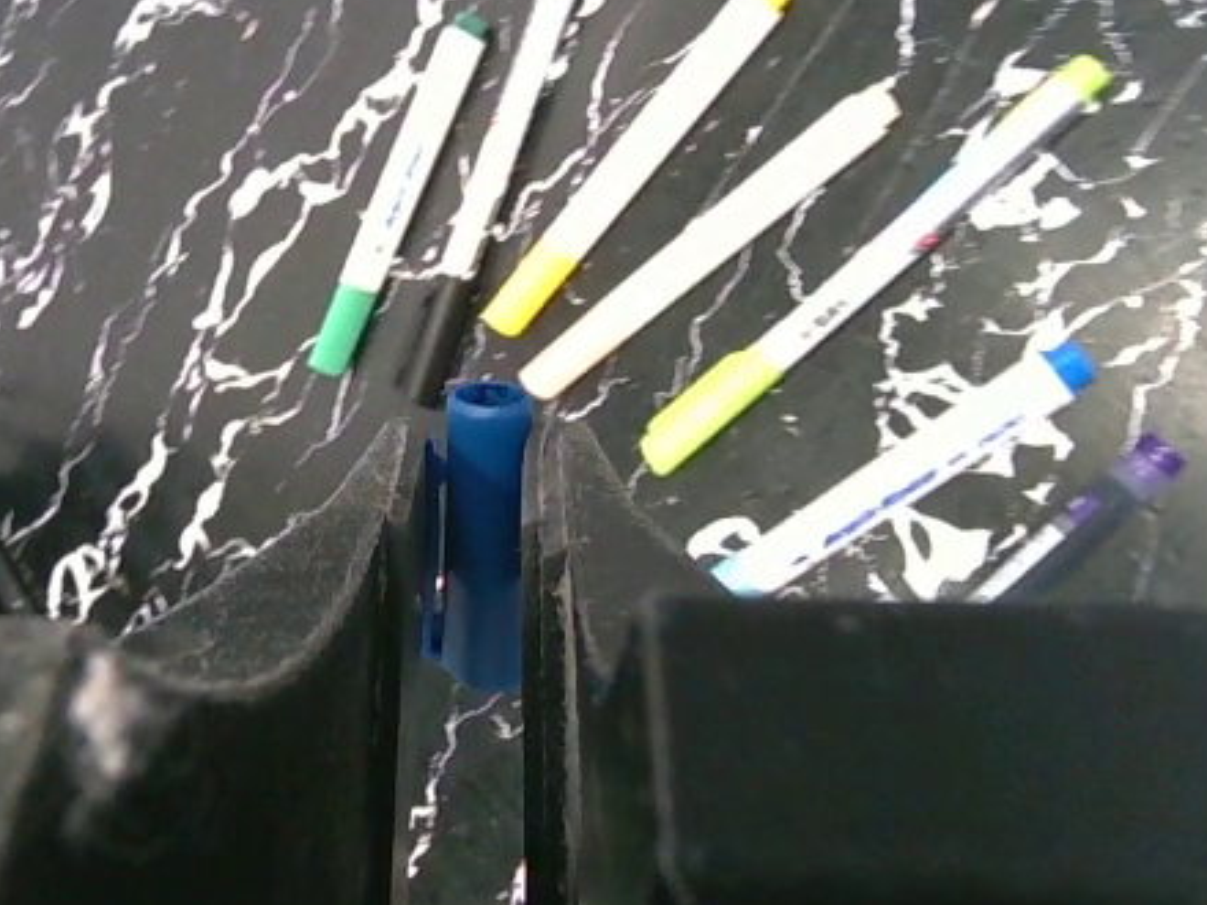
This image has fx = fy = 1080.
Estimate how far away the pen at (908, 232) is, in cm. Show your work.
Real span: about 14.1 cm
Edge pixels: (647, 459), (1101, 66)
Apparent span = sqrt((1101 - 647)^2 + (459 - 66)^2) = 600 px
Depth = focal length * real span / apparent span = 1080 * 14.1 / 600 = 25.4 cm
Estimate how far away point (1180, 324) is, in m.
0.230
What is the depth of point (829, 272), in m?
0.273
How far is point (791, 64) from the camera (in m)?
0.285
